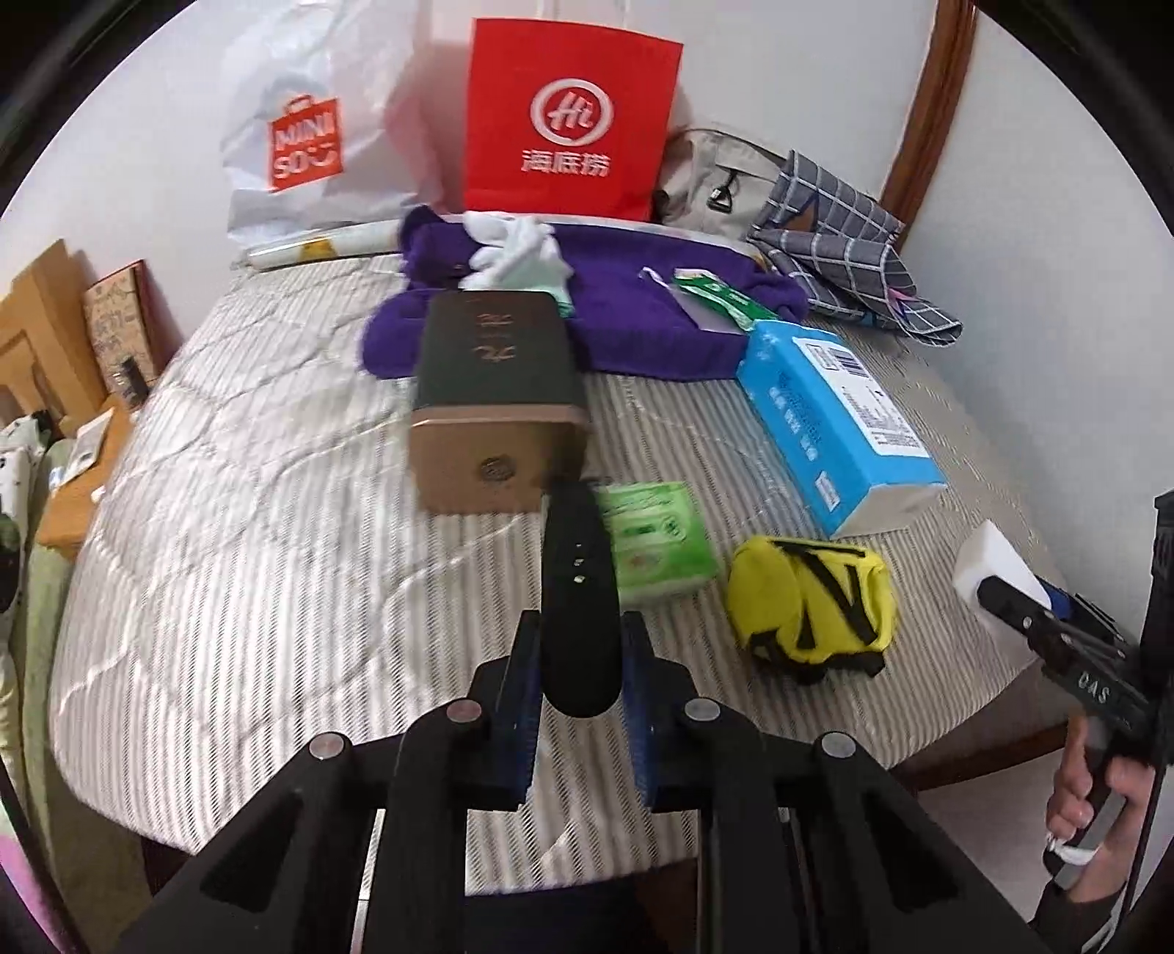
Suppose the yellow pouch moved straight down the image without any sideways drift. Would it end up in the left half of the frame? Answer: No
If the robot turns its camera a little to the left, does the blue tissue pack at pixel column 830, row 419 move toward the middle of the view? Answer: No
